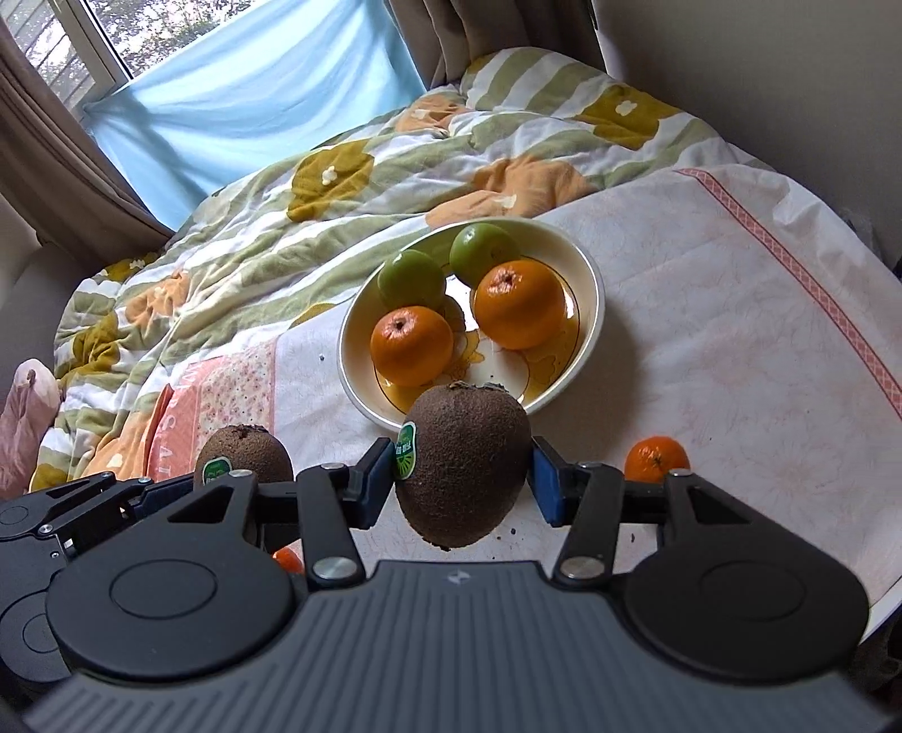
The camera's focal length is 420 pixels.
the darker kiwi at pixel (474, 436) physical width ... 1.4 inches
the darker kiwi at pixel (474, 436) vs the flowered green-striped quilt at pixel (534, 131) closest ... the darker kiwi
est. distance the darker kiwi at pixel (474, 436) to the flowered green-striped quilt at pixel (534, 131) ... 31.6 inches
